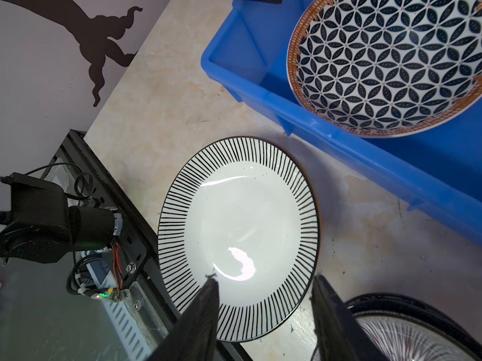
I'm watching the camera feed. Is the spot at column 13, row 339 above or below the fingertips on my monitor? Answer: Below
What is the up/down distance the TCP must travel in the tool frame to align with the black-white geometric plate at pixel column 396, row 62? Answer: 8.7 cm up
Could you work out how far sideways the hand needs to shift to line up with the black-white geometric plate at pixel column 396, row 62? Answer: 15.5 cm to the right
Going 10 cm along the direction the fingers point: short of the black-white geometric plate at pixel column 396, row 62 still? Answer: Yep
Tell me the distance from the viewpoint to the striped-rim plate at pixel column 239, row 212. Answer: 27.7 cm
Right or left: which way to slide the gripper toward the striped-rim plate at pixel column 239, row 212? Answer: Left
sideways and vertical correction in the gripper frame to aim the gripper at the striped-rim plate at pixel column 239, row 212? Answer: 3.0 cm to the left and 8.4 cm down
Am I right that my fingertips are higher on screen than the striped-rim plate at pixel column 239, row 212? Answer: Nope
